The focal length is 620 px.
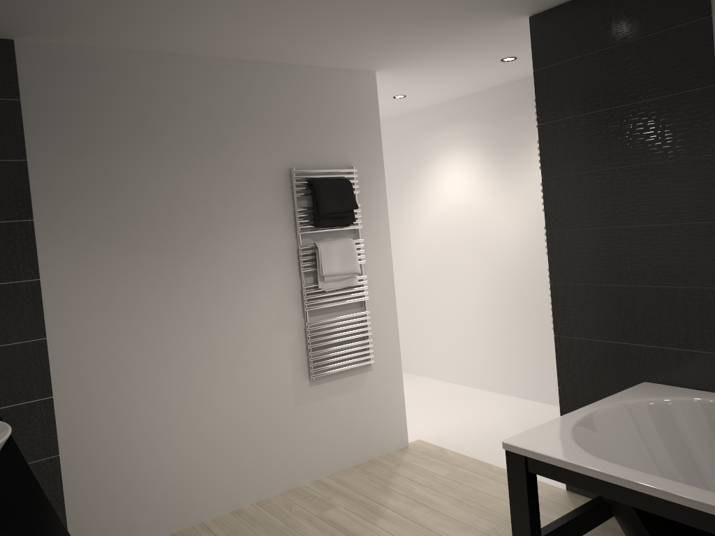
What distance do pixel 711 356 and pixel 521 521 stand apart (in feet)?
3.68

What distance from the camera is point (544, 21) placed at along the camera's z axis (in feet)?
10.3

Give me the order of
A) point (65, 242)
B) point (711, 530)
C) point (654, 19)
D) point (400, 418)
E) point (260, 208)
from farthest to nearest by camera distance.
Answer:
point (400, 418) > point (260, 208) > point (65, 242) > point (654, 19) > point (711, 530)

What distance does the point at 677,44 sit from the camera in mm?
2633

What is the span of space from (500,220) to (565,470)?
3.13 metres

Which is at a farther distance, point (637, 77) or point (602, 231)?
point (602, 231)

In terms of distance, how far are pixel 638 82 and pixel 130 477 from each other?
310 cm

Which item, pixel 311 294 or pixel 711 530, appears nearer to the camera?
pixel 711 530

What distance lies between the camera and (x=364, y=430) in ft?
13.1

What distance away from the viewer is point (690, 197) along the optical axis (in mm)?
2650

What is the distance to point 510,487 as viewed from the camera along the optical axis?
230 centimetres

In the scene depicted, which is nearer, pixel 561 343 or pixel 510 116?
pixel 561 343

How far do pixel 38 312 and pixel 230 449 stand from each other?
4.15 feet

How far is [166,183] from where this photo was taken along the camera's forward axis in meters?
3.27

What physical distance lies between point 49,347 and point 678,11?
3.19m

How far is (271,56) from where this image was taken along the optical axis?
3.55 m

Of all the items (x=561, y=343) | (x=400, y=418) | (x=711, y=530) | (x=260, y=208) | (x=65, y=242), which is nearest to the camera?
(x=711, y=530)

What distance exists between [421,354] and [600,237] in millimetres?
3231

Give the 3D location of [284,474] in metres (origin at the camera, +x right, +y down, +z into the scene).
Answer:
(-0.43, 1.34, 3.64)

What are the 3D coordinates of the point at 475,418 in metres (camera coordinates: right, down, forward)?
(0.89, 1.29, 4.66)

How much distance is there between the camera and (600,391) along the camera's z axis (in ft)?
10.1

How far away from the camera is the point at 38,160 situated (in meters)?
2.92

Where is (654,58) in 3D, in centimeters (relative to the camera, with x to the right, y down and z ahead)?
(130, -83, 272)
